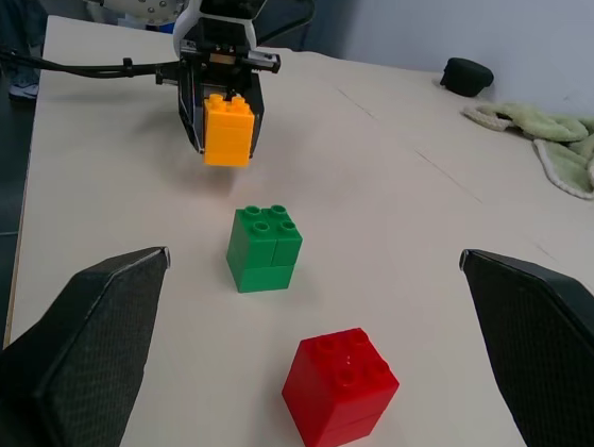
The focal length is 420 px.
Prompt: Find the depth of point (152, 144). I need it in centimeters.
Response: It's 35.0 cm away.

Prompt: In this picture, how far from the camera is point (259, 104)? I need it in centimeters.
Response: I'd estimate 31.9 cm.

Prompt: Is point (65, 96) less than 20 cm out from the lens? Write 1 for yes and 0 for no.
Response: 0

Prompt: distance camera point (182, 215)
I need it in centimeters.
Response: 28.4 cm from the camera.

